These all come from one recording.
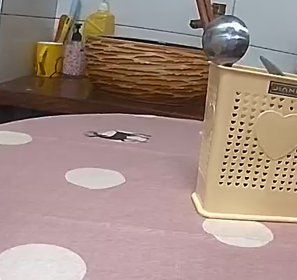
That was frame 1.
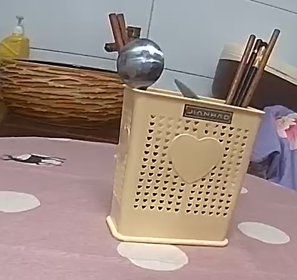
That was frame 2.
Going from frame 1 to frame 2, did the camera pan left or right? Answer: Right
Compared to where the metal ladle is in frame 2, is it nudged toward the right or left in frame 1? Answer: Right
